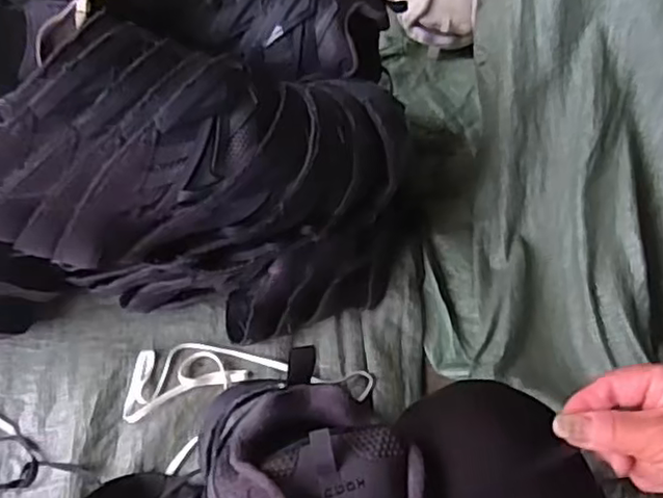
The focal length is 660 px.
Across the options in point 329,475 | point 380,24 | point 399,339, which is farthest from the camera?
point 399,339

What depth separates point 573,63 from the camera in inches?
32.88

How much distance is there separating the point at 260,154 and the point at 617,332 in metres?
0.45

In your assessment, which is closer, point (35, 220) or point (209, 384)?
point (35, 220)

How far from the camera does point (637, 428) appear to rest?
0.33 metres

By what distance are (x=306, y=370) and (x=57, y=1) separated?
43.4cm

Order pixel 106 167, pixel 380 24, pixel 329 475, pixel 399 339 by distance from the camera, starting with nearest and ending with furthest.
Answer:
pixel 329 475
pixel 106 167
pixel 380 24
pixel 399 339

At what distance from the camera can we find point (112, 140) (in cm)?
54.9

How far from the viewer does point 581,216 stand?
2.545 ft

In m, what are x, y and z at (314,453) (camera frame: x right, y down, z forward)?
(-0.008, 0.109, 0.349)

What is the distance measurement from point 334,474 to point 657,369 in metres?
0.19

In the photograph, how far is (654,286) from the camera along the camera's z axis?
2.678 feet

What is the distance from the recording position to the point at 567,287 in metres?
0.79

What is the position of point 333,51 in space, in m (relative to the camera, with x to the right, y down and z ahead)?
(0.005, -0.198, 0.679)

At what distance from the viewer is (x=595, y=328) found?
73.2 centimetres

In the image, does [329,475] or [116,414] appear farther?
[116,414]

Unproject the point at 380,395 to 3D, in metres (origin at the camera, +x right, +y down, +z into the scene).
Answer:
(0.061, 0.175, 0.770)

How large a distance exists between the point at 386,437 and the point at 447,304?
498mm

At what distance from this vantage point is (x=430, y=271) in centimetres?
85.4

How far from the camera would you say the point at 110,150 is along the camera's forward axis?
0.55 m

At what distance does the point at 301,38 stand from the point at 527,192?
367 mm

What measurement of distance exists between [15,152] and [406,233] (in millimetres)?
458

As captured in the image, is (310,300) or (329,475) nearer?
(329,475)
